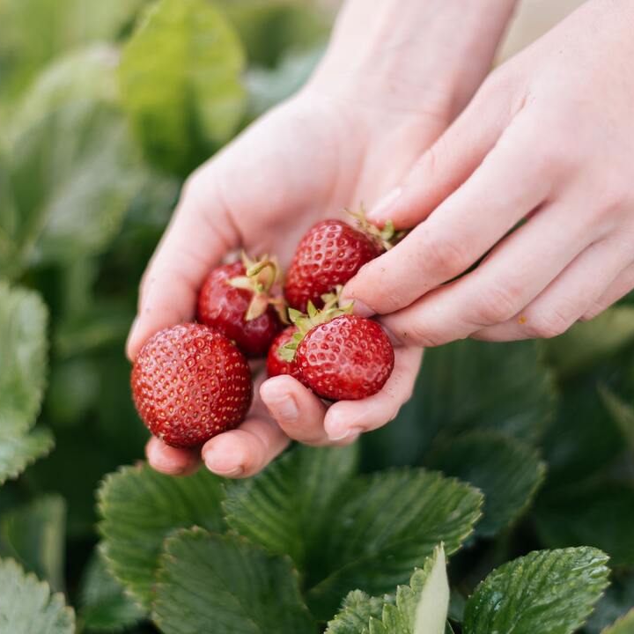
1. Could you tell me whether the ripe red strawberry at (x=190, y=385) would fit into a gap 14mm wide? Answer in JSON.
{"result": false}
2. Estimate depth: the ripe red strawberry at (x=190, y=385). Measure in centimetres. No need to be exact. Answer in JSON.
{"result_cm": 29}
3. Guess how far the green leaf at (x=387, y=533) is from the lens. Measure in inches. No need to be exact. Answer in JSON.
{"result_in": 12}
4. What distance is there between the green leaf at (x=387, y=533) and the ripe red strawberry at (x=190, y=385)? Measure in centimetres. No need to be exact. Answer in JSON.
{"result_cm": 7}
